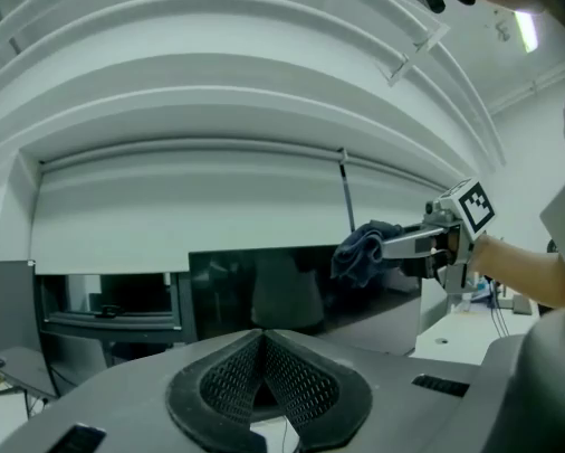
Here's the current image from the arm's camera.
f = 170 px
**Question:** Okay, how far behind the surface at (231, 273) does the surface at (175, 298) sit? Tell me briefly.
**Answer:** Close to 324 mm.

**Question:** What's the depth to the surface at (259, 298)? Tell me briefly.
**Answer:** Somewhere near 267 mm.

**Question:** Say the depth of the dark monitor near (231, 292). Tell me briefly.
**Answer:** 253 mm from the camera.

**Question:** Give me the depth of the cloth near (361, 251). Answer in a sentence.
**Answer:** It's roughly 225 mm from the lens.

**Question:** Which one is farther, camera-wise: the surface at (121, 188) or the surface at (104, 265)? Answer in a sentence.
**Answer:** The more distant is the surface at (121, 188).

